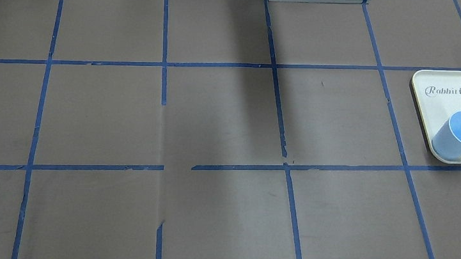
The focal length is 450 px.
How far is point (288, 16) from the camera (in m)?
1.05
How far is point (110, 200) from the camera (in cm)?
81.7
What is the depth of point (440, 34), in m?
1.05
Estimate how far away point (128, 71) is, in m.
0.95
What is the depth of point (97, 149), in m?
0.87
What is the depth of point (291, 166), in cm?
86.7
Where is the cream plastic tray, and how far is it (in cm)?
(440, 94), 96.1 cm
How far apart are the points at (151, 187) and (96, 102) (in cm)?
21.7
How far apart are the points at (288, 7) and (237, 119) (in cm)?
33.6
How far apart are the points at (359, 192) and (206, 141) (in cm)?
30.8
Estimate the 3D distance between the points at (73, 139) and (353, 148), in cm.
55.7
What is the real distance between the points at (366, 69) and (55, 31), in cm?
69.9
